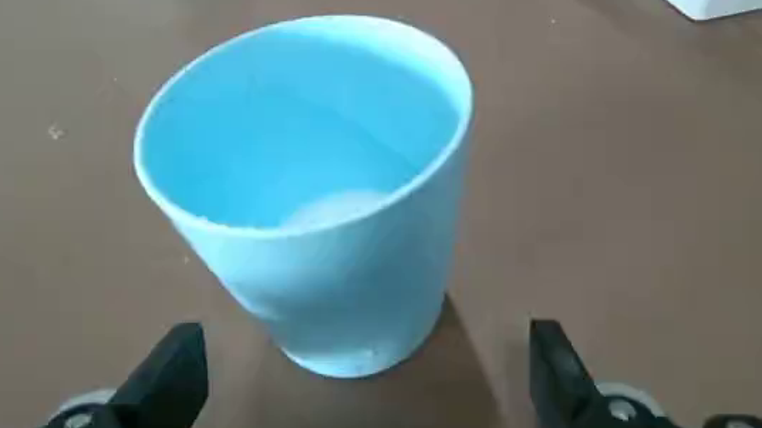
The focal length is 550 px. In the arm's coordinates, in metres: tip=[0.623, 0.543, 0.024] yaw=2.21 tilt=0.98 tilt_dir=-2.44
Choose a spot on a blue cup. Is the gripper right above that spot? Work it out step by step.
Blue cup: at (358, 215)
Going straight down, the gripper lands at: (380, 355)
Offset right in the picture ≈ 0.006 m (as if seen from straight overhead; perspective puts the point's pixel left of the landing spot)
Offset up in the picture ≈ -0.015 m (as if seen from straight overhead; perspective puts the point's pixel above the landing spot)
Picture right, in the arm's axes = (cos(yaw), sin(yaw)) = (cos(2.21), sin(2.21)) = (-0.597, 0.803)
Picture up, in the arm's axes = (-sin(yaw), cos(yaw)) = (-0.803, -0.597)
Move = offset right × picture right + offset up × picture up = 0.006 × (-0.597, 0.803) + (-0.015) × (-0.803, -0.597) = (0.008, 0.014) m
Goal = tip + move = (0.623, 0.543) + (0.008, 0.014) = (0.631, 0.557) m
Length of the move = √(0.008² + 0.014²) = 0.016 m
Lined up (within 0.02 m)? 0.016 < 0.02, so yes
